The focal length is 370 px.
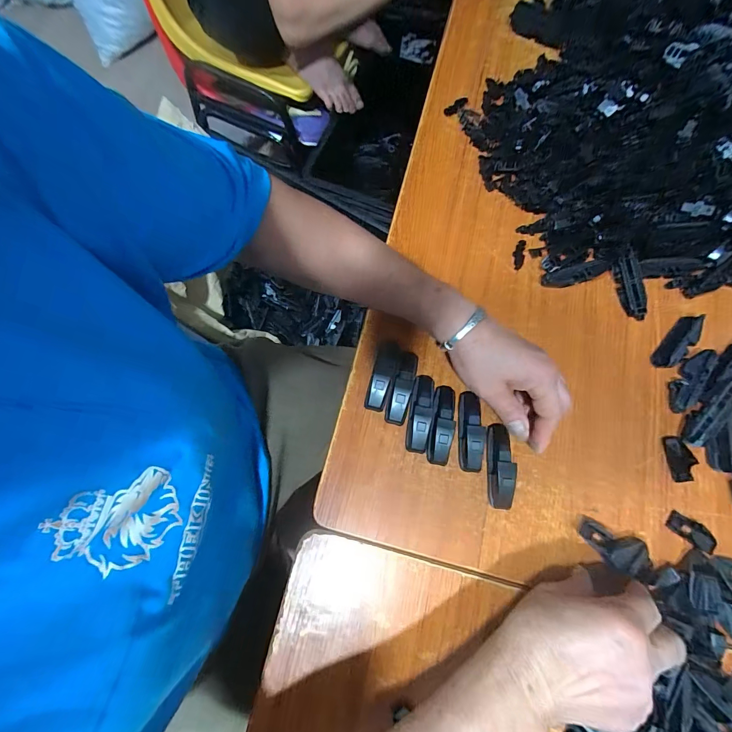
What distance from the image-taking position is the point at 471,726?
9.03 inches

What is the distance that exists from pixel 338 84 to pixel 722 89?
61.2 centimetres

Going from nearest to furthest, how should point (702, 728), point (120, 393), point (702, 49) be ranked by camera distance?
point (120, 393) → point (702, 728) → point (702, 49)

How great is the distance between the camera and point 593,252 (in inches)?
16.13

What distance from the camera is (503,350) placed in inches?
11.96

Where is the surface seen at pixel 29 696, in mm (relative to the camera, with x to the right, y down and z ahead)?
(-142, 139, 154)

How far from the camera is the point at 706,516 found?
1.164 feet

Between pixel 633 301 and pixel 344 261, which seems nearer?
pixel 344 261

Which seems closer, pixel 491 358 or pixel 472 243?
pixel 491 358

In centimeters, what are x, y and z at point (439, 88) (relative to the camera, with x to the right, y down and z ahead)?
(9.9, -37.7, 49.2)

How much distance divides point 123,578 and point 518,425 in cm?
31.0

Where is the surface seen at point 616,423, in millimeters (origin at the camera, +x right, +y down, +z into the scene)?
(255, 58, 380)

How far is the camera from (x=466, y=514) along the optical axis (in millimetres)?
349

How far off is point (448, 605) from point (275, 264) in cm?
34.2

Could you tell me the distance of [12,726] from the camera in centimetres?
14.7

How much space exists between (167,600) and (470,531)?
0.250 m

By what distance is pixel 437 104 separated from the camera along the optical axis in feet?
1.582

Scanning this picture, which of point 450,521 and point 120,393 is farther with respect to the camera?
point 450,521

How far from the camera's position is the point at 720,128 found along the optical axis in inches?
14.90

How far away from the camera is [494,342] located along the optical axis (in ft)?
1.000

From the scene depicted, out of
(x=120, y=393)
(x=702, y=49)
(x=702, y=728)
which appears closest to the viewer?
(x=120, y=393)

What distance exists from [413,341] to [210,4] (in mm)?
746

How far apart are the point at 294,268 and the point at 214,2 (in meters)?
0.667
